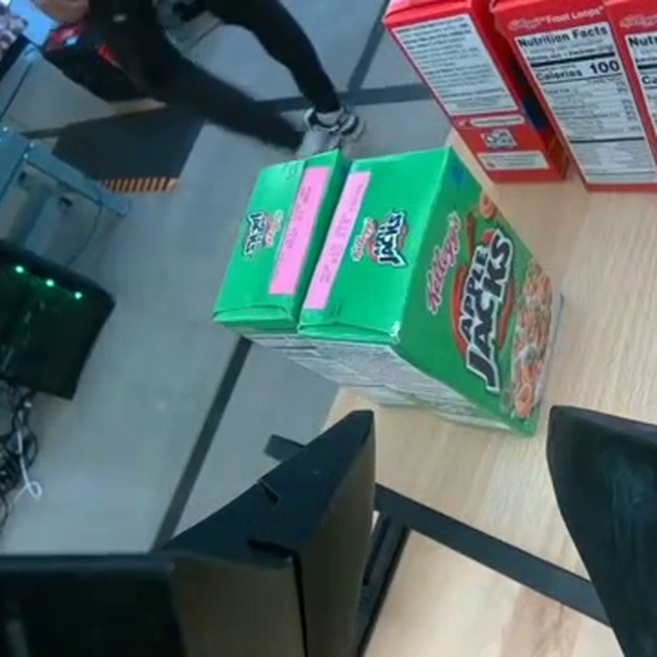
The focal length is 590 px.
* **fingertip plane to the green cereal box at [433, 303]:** 9.8 centimetres
